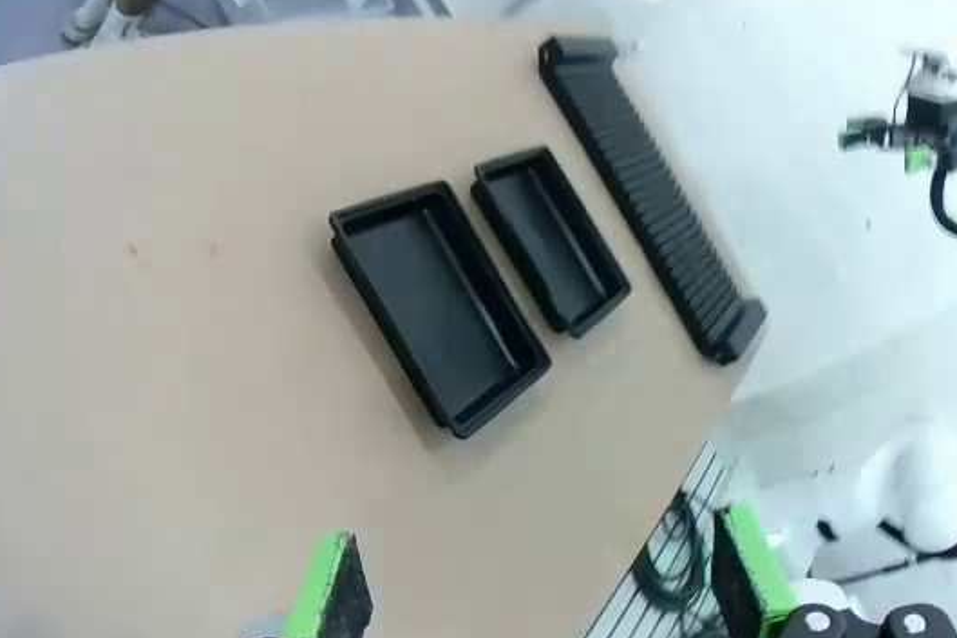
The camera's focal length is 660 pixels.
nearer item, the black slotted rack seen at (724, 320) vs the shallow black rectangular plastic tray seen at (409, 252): shallow black rectangular plastic tray
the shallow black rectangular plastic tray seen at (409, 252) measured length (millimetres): 187
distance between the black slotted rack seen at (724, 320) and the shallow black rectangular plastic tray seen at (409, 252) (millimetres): 490
